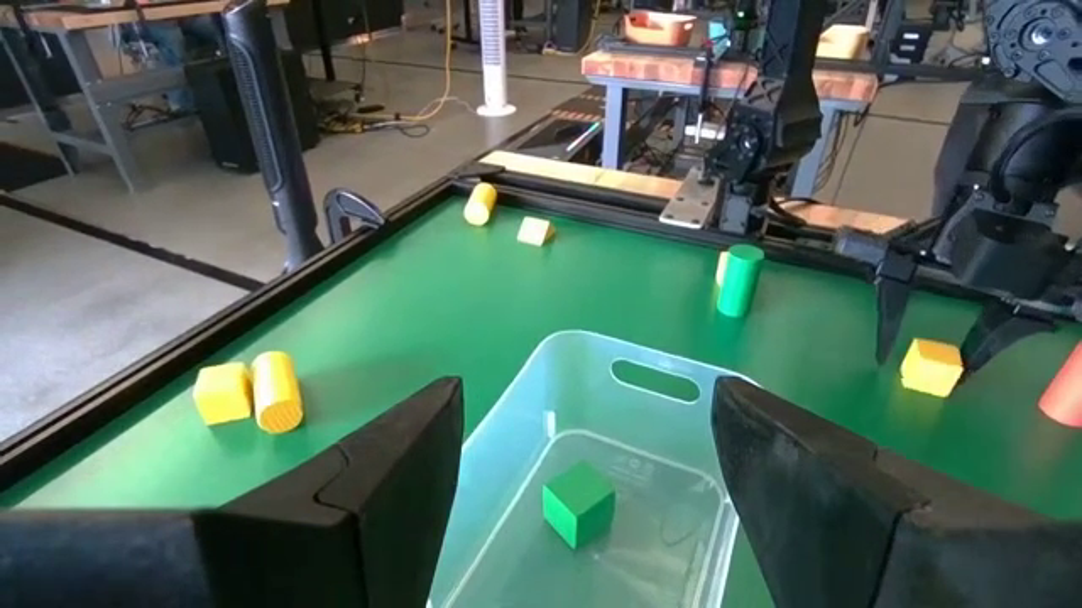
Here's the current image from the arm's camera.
Query: If someone pokes the right side of the yellow cylinder @ (276,387) from the camera's perspective, does it slide closer or farther with respect to the yellow wedge block @ (535,230)?
Result: farther
Query: Subtracting the camera distance of the yellow wedge block @ (535,230) from that of the yellow cylinder @ (276,387), is the result negative or positive?
Result: negative
Query: If a cord tied at the lens exactly reached the yellow wedge block @ (535,230), would it be too short for the green block @ (580,492)?
Result: no
Query: Would moving the yellow cylinder @ (276,387) leftward in the camera view bring it horizontally closer to the green block @ (580,492)?
Result: no
Query: In a NumPy image array indexed as img[row, col] with row 0 at the top, is the row index of the green block @ (580,492) larger than that of the yellow wedge block @ (535,230)?
Result: yes
